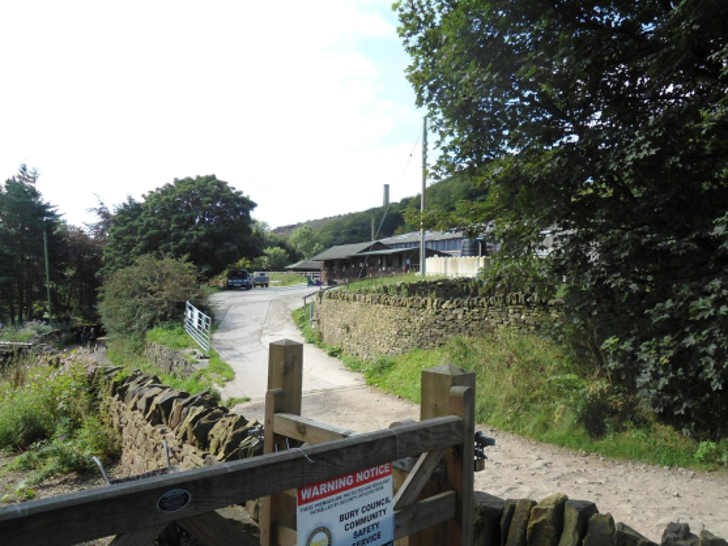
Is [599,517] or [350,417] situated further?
[350,417]

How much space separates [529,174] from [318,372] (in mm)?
8675

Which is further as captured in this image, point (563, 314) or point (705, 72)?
point (563, 314)

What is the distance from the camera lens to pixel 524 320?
10.1m

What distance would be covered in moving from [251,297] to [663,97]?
29458 mm

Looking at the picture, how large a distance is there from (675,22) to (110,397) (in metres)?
10.00

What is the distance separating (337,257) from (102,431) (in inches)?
1578

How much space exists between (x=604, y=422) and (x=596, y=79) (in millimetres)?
4721

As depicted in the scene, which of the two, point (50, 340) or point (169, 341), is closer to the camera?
point (169, 341)

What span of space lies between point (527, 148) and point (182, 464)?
6152 mm

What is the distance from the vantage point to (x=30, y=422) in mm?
9085

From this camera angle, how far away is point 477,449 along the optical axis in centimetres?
279

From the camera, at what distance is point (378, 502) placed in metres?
2.15

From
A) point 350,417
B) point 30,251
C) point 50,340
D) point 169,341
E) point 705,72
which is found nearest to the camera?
point 705,72

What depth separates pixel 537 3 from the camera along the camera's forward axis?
691 cm

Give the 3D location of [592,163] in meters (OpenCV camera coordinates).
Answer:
(2.96, -1.41, 6.54)

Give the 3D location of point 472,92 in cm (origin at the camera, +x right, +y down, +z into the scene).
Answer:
(157, -261, 734)

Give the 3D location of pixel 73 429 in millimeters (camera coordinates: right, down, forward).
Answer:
(-5120, 2760, 9007)

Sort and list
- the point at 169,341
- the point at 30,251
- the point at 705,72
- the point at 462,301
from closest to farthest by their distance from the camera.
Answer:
1. the point at 705,72
2. the point at 462,301
3. the point at 169,341
4. the point at 30,251

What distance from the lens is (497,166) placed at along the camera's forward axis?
7.89 m

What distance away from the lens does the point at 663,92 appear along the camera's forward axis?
6.46m

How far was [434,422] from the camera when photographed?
2.40 metres

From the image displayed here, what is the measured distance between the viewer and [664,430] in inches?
257
